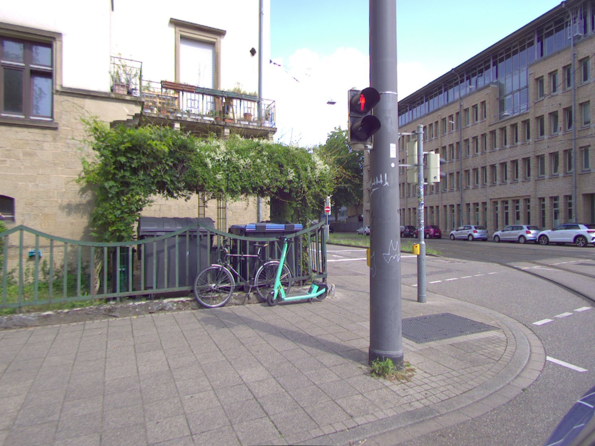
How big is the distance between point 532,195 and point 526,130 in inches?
224

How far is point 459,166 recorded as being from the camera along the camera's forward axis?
41.5 m

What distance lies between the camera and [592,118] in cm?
2826

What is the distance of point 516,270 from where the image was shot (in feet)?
38.7

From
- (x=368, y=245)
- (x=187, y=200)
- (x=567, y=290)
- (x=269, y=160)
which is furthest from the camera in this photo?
(x=368, y=245)

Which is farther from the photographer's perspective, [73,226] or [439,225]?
[439,225]

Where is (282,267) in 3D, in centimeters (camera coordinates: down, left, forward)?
(74, 27, 639)

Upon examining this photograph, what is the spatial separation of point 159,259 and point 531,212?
35.9 m

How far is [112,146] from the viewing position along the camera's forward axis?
6.09m

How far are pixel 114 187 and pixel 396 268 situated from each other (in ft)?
31.7

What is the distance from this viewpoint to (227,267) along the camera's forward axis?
20.7 feet

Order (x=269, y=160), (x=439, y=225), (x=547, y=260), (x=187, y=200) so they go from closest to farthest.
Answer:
(x=269, y=160), (x=187, y=200), (x=547, y=260), (x=439, y=225)

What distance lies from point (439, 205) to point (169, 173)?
143 feet

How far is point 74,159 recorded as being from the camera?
8.68 m

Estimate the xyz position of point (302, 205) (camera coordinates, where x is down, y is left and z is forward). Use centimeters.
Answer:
(-37, -10, 794)

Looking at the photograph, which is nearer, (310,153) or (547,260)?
(310,153)

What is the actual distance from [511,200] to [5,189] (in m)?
37.6

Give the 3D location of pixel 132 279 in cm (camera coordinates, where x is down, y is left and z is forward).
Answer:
(98, 296, 660)

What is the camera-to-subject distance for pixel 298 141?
843 centimetres

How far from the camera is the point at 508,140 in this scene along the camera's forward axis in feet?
114

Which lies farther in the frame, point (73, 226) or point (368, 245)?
point (368, 245)

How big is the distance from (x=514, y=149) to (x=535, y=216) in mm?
6323

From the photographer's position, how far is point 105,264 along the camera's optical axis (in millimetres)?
5657
